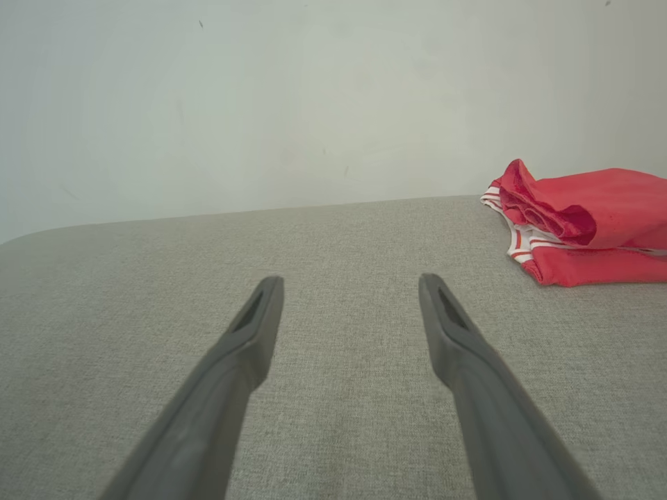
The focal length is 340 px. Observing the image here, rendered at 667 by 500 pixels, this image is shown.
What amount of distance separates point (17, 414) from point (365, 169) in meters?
0.52

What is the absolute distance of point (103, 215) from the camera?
75.0cm

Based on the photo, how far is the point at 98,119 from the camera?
2.145ft

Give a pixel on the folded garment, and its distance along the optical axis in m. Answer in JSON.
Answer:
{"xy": [640, 223], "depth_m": 0.204}

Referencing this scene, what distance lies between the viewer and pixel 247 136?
2.008 ft

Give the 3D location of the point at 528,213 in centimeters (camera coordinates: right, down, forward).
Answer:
(17.1, -3.3, 28.5)

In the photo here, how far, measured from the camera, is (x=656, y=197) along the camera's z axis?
0.783ft

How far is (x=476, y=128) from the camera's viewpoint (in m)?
0.53

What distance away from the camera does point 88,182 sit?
72.1cm

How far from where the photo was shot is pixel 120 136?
25.99 inches

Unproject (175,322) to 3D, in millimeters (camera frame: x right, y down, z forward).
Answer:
(-122, 57, 270)

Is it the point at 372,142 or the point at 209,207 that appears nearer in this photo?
the point at 372,142

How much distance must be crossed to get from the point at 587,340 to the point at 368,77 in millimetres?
478

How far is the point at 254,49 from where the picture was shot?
0.55 meters

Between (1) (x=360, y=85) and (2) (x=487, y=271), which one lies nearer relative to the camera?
(2) (x=487, y=271)

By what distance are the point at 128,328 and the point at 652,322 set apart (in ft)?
1.23

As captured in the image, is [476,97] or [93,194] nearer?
[476,97]

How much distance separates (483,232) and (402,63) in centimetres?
32.8
